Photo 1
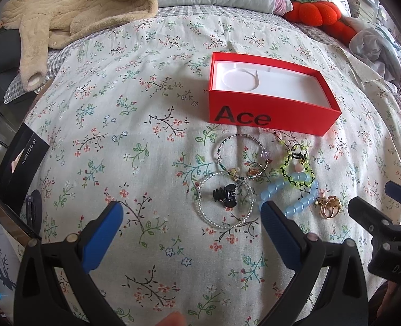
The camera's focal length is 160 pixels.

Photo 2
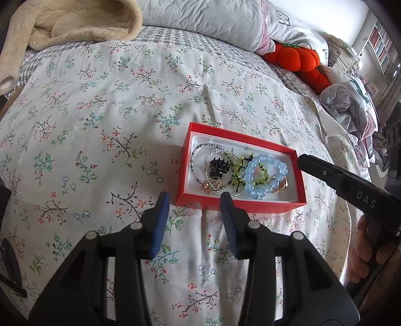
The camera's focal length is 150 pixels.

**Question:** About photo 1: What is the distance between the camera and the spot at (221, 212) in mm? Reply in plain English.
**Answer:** The distance from the camera to the spot at (221, 212) is 165 millimeters.

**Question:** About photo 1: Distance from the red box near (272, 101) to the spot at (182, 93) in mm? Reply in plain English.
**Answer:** The distance of the spot at (182, 93) from the red box near (272, 101) is about 133 millimeters.

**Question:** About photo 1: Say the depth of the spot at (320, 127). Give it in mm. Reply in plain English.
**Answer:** Looking through the camera, the spot at (320, 127) is about 180 millimeters away.

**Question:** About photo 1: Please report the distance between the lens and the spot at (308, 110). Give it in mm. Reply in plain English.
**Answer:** Looking through the camera, the spot at (308, 110) is about 159 millimeters away.

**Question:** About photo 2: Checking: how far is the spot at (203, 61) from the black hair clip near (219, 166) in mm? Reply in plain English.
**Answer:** The spot at (203, 61) and the black hair clip near (219, 166) are 307 millimeters apart.

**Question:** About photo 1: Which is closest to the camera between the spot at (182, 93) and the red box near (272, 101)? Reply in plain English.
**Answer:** From the camera's viewpoint, the closer of the spot at (182, 93) and the red box near (272, 101) is the red box near (272, 101).

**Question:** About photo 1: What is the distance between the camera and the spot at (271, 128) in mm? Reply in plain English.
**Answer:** The spot at (271, 128) appears at a camera distance of 203 millimeters.

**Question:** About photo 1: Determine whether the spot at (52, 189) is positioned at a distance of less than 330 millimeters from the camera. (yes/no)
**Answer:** yes

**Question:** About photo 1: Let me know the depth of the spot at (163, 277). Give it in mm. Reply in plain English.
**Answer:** Measured from the camera, the spot at (163, 277) is 129 millimeters away.

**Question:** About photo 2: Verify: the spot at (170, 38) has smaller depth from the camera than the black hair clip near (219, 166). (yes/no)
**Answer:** no

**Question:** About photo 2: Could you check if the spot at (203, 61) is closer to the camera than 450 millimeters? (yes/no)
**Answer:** yes

